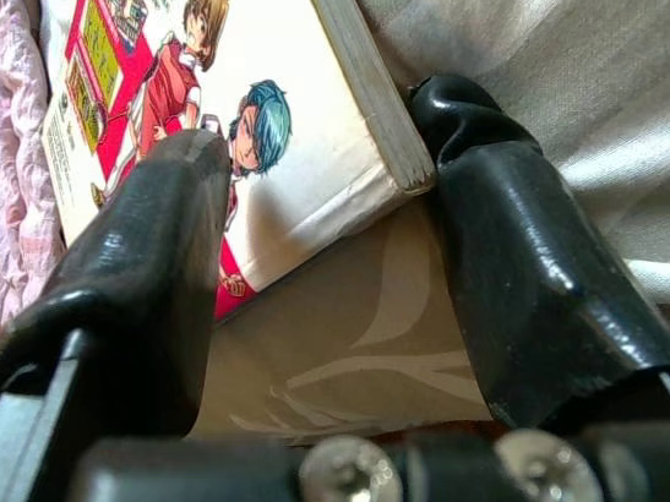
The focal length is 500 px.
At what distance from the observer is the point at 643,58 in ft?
0.234

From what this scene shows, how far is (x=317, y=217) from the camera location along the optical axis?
0.308 feet

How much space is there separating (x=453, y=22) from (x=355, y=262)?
50 mm

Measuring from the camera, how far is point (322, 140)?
3.52 inches

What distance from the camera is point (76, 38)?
193 mm

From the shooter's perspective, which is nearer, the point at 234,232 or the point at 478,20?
the point at 478,20

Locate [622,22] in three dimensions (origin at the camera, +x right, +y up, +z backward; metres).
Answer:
(0.042, 0.034, -0.072)

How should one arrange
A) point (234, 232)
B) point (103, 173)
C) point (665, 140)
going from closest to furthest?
point (665, 140), point (234, 232), point (103, 173)

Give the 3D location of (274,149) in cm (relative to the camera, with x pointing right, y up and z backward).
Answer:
(-1.3, 2.1, -10.1)

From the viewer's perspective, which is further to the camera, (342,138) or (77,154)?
(77,154)

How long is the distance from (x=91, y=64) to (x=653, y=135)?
0.189m

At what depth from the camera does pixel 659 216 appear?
76 mm

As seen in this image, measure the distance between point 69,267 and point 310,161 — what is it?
4.7cm

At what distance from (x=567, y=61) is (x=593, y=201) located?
0.023 m

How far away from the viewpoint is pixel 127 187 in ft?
0.212

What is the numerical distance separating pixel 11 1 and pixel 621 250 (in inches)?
16.09

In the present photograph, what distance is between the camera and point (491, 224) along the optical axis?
6.9 centimetres

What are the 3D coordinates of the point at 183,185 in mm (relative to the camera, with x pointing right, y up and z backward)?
(-21, 9, -67)

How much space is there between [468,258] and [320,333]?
5.6 cm

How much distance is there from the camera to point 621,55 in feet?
0.240

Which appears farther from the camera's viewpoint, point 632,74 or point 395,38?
point 395,38

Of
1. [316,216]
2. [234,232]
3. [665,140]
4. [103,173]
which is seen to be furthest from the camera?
[103,173]

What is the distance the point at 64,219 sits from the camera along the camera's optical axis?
9.40 inches
